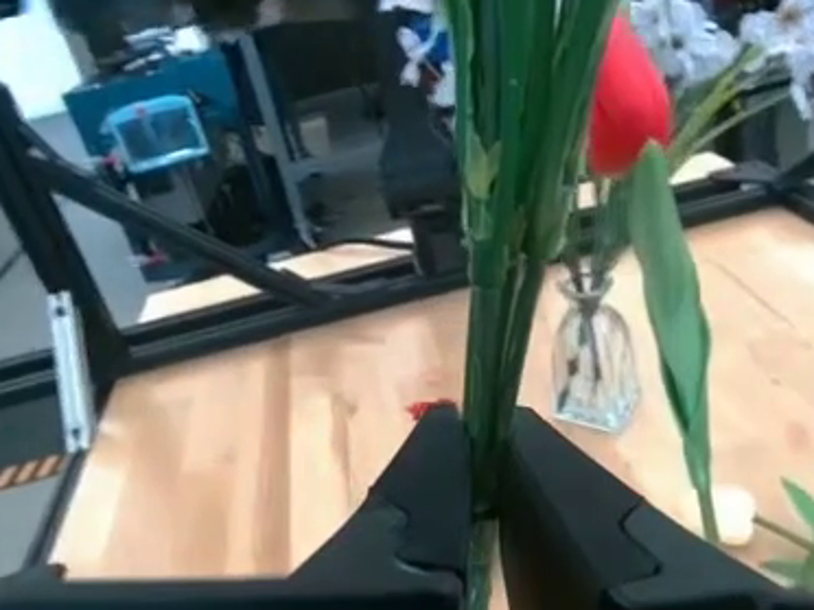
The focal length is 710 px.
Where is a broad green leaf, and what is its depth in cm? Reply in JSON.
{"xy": [655, 226], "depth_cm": 19.6}
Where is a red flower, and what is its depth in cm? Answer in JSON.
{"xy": [631, 106], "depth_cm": 19.3}
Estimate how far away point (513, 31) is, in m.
0.075
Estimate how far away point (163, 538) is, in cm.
51.4
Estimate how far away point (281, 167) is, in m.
2.881
